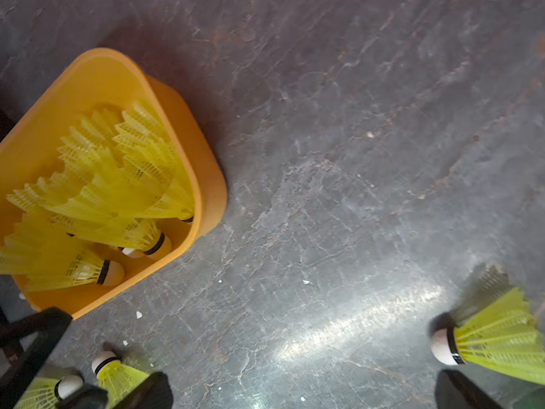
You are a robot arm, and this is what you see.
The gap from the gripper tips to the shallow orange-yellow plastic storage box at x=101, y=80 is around 11.0 in.
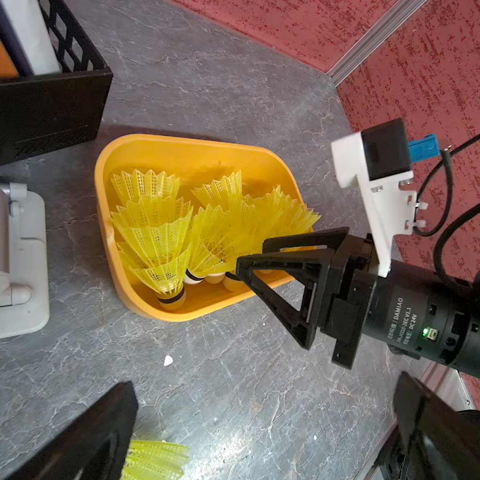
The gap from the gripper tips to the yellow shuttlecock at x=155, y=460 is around 6.8 in.
